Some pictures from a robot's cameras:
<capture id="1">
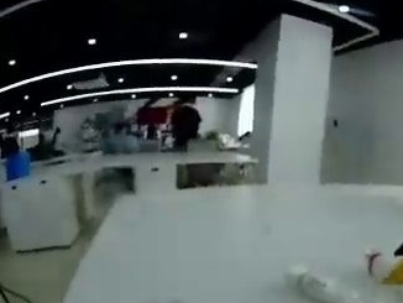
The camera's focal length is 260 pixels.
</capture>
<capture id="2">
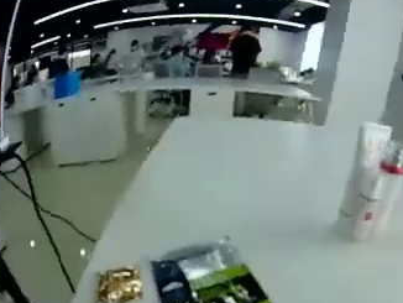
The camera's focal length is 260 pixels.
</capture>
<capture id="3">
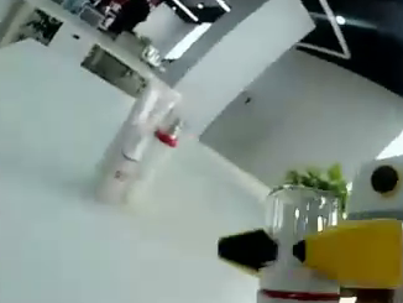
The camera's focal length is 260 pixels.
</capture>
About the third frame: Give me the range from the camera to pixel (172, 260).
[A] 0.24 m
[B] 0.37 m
[B]
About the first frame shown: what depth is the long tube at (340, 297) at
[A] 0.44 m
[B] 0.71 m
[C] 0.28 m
[C]
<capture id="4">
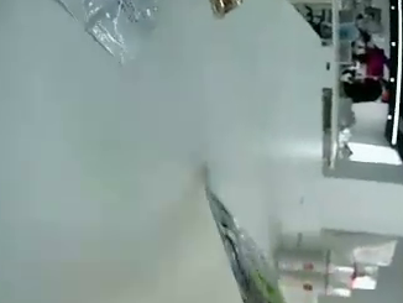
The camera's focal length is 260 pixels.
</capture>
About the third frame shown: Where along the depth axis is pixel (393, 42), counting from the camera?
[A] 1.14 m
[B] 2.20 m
[B]
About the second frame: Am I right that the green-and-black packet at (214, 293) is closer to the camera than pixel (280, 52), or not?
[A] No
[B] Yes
[B]
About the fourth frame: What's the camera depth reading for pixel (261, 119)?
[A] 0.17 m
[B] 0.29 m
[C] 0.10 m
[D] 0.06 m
[B]
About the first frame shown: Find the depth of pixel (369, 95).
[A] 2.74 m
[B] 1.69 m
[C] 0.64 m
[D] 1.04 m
[A]
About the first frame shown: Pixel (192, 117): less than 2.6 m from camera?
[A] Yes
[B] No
[B]
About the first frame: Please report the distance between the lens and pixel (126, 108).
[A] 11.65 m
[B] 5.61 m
[B]
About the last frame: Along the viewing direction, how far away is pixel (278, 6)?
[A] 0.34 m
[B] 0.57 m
[A]
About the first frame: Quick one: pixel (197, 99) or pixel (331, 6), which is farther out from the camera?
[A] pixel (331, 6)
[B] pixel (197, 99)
[B]
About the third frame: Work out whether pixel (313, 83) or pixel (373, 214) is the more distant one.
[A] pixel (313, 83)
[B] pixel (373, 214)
[A]
